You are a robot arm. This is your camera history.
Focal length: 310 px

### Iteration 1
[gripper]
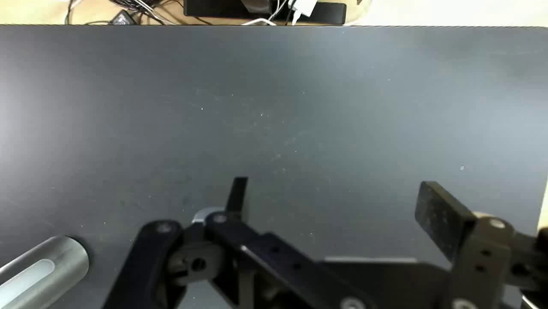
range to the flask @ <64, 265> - 0.532 m

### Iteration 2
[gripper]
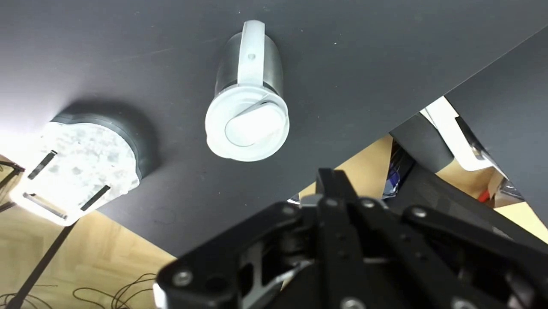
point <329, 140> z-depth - 0.626 m
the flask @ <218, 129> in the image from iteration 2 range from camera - 0.325 m

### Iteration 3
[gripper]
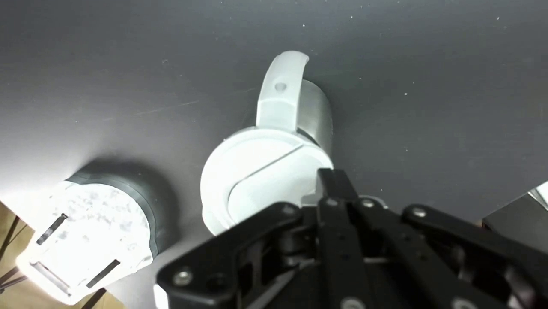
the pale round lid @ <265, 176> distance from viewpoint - 0.187 m
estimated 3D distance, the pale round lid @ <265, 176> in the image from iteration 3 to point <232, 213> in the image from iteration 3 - 0.034 m
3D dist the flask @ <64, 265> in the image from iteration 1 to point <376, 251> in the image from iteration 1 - 0.532 m
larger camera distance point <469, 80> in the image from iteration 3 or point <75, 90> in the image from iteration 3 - point <75, 90> in the image from iteration 3
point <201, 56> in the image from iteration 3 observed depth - 0.409 m
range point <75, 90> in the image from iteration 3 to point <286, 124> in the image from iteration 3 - 0.387 m
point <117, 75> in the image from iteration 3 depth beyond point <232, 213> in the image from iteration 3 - 0.233 m
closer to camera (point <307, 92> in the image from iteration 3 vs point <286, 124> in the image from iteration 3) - point <286, 124> in the image from iteration 3
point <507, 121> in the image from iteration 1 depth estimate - 0.483 m
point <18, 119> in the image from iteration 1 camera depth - 0.544 m
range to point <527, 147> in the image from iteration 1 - 0.490 m
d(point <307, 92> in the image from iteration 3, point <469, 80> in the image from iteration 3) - 0.204 m
